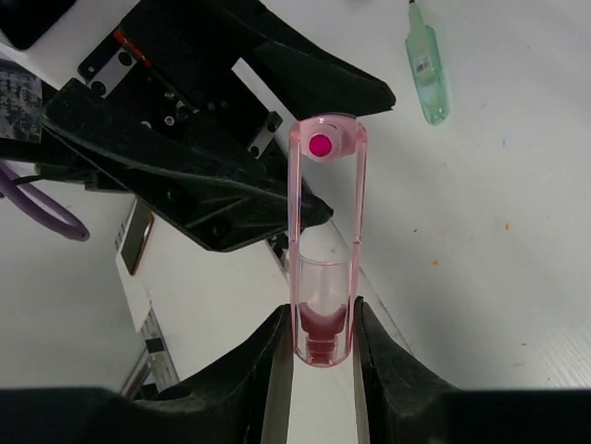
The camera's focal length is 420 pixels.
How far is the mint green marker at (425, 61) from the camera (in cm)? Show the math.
True span ≈ 2.5 cm
Edges: (410, 65), (439, 59)
Span in pixels = sqrt((439 - 410)^2 + (65 - 59)^2) = 30 px
Distance from the camera = focal length * true span / span in pixels = 420 * 2.5 / 30 = 35.0 cm
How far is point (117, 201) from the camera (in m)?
0.913
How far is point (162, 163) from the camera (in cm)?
17.7
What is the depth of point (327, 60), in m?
0.201
